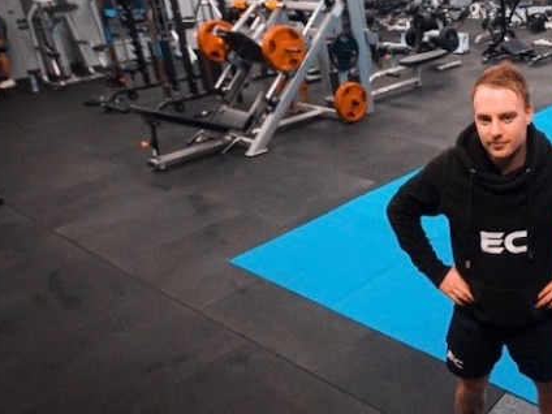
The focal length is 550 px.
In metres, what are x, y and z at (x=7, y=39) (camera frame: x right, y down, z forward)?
(-4.44, -2.86, 10.29)

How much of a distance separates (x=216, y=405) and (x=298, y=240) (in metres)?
1.56

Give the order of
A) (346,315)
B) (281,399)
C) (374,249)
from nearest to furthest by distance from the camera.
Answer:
(281,399) < (346,315) < (374,249)

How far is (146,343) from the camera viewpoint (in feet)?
10.3

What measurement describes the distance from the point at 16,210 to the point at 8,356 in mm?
2216

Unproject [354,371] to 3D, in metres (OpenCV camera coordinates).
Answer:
(0.38, 0.78, 2.64)

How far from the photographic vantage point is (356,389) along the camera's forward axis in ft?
8.30

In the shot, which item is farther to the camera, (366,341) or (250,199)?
(250,199)

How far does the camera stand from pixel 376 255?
3620 millimetres

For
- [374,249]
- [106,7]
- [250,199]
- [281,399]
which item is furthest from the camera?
[106,7]

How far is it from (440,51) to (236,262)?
6.14 m

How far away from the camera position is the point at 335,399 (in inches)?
98.5

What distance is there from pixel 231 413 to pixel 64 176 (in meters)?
3.97

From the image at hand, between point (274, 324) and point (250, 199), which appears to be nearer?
point (274, 324)

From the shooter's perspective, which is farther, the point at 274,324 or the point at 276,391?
the point at 274,324

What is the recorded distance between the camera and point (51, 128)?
764 cm

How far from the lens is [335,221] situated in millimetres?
4156

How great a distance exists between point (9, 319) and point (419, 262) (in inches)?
108

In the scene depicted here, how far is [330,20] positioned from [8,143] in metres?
4.03

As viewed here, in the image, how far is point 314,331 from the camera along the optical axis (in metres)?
3.00

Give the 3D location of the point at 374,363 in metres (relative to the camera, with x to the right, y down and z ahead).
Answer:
(0.48, 0.76, 2.67)

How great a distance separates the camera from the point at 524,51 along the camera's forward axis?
27.9ft

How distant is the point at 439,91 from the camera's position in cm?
750
